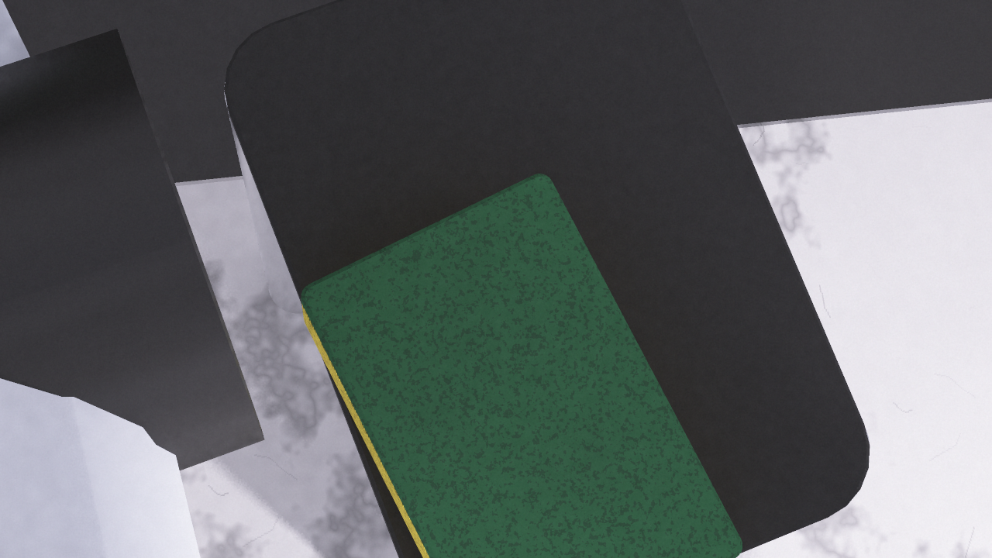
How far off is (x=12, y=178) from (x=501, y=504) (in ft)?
0.49

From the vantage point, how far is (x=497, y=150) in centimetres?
45.6

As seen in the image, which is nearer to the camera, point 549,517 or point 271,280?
point 549,517

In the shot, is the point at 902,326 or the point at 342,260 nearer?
the point at 342,260

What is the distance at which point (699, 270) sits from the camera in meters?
0.46

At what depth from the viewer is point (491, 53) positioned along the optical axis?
46.1cm

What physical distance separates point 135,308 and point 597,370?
0.454 ft

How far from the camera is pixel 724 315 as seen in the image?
454mm

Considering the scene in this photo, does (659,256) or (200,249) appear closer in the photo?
(659,256)

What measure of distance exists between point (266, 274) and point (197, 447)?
0.35 m

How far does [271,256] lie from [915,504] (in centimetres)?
29.2

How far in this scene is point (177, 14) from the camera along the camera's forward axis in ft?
5.06

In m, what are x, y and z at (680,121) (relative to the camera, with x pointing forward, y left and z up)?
(0.462, -0.048, 0.041)

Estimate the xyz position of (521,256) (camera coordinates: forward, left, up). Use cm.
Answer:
(41.8, -0.6, 0.5)

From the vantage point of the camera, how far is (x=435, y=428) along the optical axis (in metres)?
0.41

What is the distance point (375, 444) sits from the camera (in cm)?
40.8

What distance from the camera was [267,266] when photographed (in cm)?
64.4
